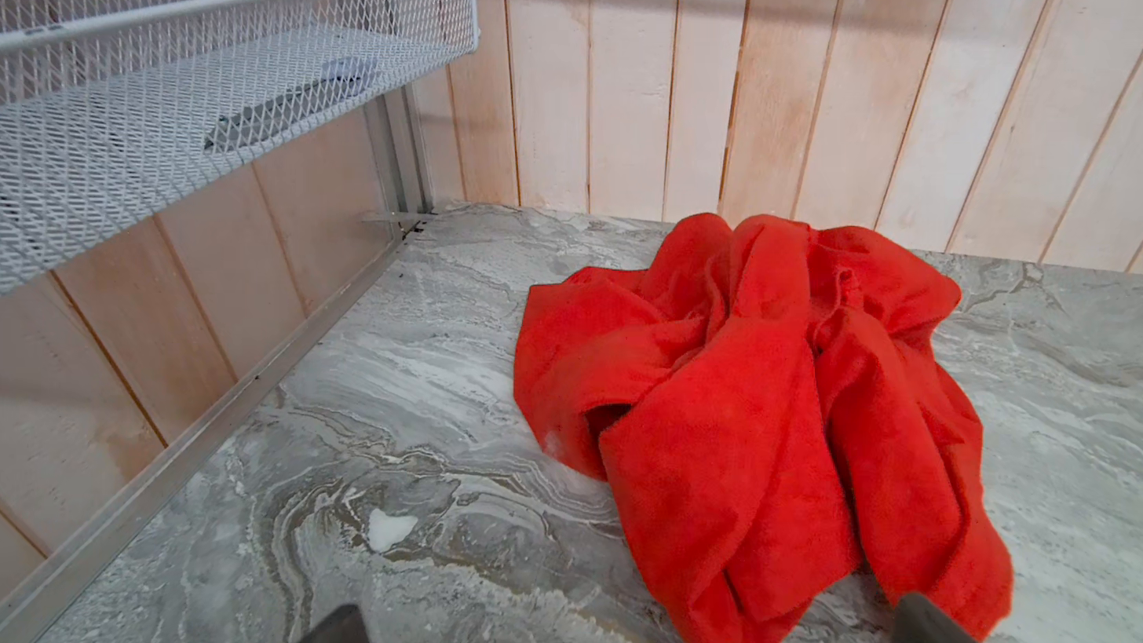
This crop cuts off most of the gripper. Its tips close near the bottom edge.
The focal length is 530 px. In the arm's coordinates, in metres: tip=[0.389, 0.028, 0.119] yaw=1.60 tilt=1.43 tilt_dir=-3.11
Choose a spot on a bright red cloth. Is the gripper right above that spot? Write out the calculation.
Bright red cloth: at (735, 381)
Going straight down, the gripper lands: below the image
Offset right in the image ≈ 0.042 m
Offset up in the image ≈ 0.101 m
Image right, in the arm's axes = (cos(yaw), sin(yaw)) = (cos(1.60), sin(1.60)) = (-0.029, 1.000)
Image up, in the arm's axes = (-sin(yaw), cos(yaw)) = (-1.000, -0.029)
Move = offset right × image right + offset up × image up = 0.042 × (-0.029, 1.000) + 0.101 × (-1.000, -0.029) = (-0.102, 0.039) m
Target = tip + move = (0.389, 0.028) + (-0.102, 0.039) = (0.287, 0.067) m
Length of the move = √((-0.102)² + 0.039²) = 0.109 m
Lined up (within 0.02 m)? 0.109 ≥ 0.02, so no
